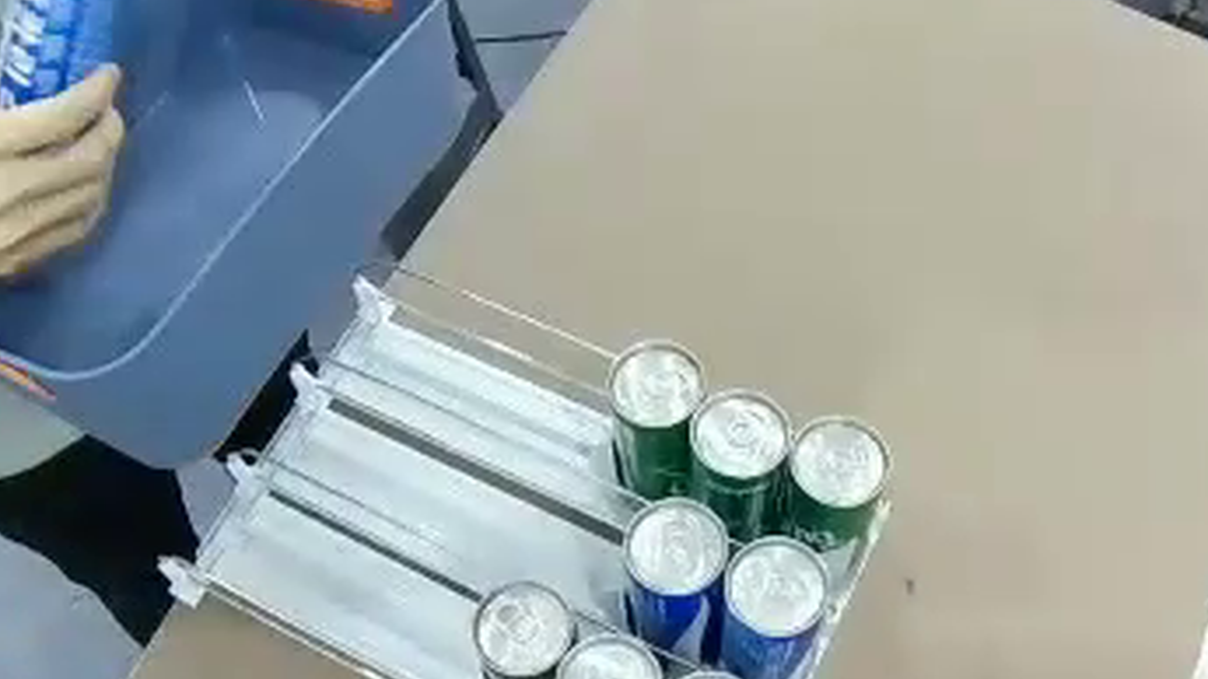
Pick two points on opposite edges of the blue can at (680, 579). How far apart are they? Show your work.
Actual size ~ 4.4 cm
Edges: (627, 573), (718, 584)
Size in the image = sqrt((718 - 627)**2 + (584 - 573)**2) = 92 px
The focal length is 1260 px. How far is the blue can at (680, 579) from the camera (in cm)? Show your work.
Distance = focal length * actual size / size in the image = 1260 * 4.4 / 92 = 60.3 cm
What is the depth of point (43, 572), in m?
1.743
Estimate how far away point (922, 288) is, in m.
0.844
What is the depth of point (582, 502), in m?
0.777
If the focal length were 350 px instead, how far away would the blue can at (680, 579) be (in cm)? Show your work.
Distance = focal length * actual size / size in the image = 350 * 4.4 / 92 = 16.7 cm
